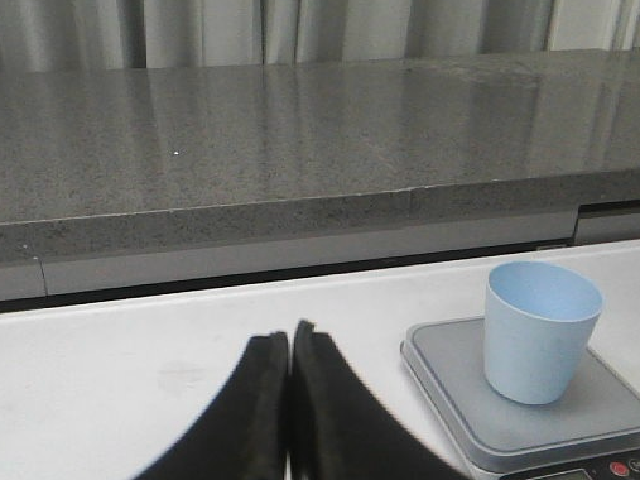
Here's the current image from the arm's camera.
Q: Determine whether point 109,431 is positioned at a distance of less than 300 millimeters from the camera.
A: No.
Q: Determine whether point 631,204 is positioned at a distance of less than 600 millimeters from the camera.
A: No.
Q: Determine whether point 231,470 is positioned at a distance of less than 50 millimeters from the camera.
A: No.
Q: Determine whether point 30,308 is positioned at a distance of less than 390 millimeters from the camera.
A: No.
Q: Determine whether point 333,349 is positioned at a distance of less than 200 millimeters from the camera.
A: Yes.
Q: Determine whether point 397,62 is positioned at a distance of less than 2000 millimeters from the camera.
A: Yes.
